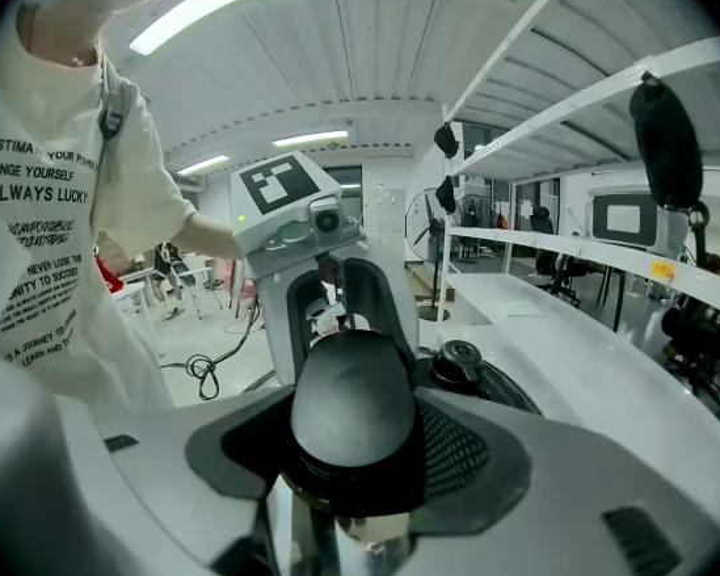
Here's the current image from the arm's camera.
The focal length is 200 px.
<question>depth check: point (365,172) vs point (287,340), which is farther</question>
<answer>Point (365,172).</answer>
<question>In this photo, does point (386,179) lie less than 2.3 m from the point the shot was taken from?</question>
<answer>No.</answer>
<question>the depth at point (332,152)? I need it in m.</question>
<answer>4.06 m.</answer>
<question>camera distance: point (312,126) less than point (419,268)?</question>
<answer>Yes.</answer>
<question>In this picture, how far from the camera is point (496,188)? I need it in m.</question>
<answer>4.16 m.</answer>
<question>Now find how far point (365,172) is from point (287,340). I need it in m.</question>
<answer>4.79 m.</answer>
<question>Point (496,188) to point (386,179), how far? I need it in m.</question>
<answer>2.85 m.</answer>
